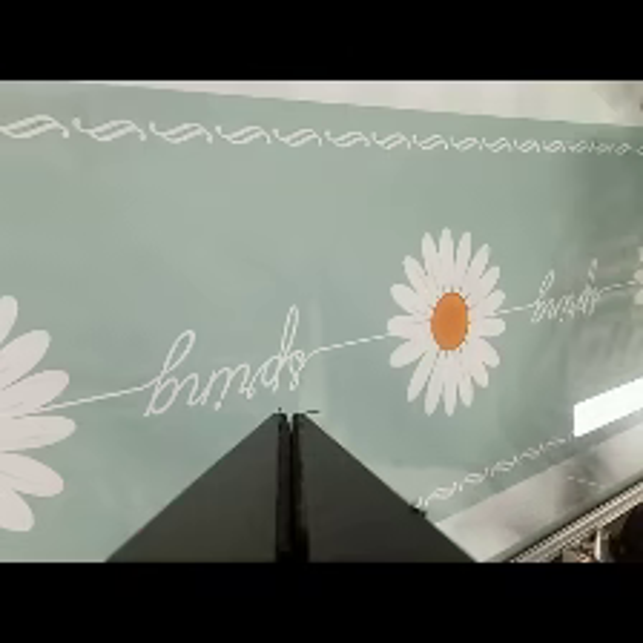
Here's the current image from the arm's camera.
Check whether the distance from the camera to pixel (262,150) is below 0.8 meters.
Yes.
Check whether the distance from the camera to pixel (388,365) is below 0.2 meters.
No.
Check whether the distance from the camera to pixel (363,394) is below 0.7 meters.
Yes.
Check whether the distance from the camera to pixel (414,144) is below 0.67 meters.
Yes.
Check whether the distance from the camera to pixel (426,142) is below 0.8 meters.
Yes.
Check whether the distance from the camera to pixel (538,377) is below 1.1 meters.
Yes.
